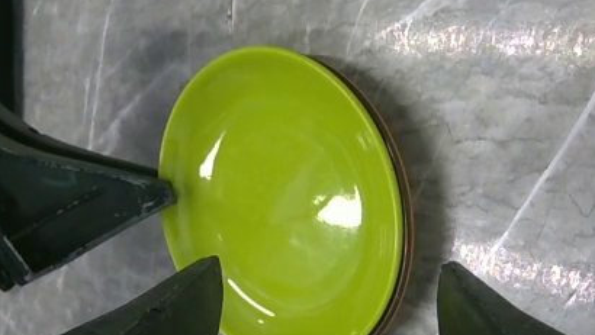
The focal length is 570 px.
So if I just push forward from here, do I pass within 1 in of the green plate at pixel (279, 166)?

no

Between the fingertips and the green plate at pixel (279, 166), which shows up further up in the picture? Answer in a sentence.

In the picture, the green plate at pixel (279, 166) appears further up.

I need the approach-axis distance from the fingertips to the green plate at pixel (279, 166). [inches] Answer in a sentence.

Along the tool axis, the green plate at pixel (279, 166) sits beyond the tool tip by 4.4 in.

